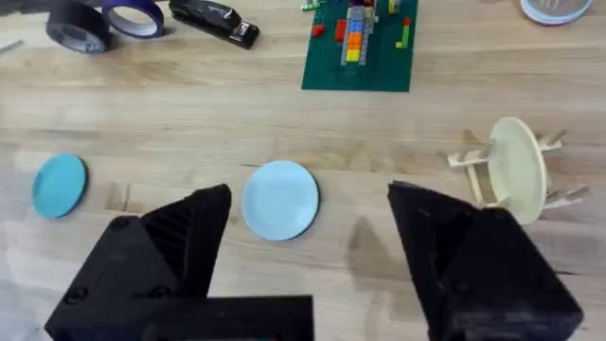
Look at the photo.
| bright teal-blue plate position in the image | column 58, row 185 |
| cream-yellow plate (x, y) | column 520, row 170 |
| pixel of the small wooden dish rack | column 478, row 166 |
